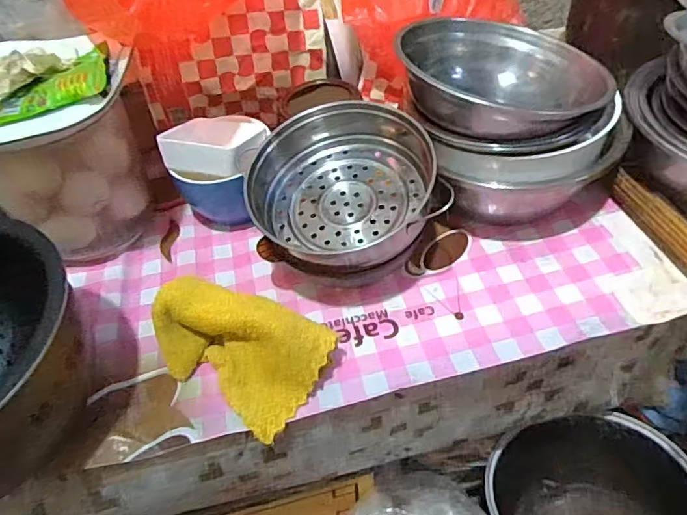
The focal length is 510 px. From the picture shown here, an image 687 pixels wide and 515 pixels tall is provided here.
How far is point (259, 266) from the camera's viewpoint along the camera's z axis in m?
0.540

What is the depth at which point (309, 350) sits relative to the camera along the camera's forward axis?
41.4cm

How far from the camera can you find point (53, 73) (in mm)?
510

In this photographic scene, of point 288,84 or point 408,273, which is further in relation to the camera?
point 288,84

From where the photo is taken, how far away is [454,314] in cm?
47.1

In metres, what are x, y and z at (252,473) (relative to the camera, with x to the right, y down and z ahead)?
(-0.086, 0.204, 0.478)

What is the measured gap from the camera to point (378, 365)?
1.453ft

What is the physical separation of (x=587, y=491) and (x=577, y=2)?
0.662 metres

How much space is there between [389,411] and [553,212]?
262 millimetres

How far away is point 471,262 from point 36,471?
42.4 cm

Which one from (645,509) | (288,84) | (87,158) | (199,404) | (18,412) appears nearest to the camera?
(18,412)

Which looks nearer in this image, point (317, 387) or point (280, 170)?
point (317, 387)

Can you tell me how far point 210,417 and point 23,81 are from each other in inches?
15.06

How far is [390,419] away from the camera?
47.7 centimetres

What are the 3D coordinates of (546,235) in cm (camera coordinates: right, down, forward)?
(20.9, -2.3, 52.1)

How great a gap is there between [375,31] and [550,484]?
659mm

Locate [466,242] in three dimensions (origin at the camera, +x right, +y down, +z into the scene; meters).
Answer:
(0.129, -0.015, 0.529)

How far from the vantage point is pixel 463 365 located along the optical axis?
434 mm

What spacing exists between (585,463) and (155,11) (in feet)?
2.563

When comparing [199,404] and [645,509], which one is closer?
[199,404]

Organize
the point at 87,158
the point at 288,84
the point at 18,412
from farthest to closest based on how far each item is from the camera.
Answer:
1. the point at 288,84
2. the point at 87,158
3. the point at 18,412

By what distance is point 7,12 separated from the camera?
0.566 metres

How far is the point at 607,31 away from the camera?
23.45 inches
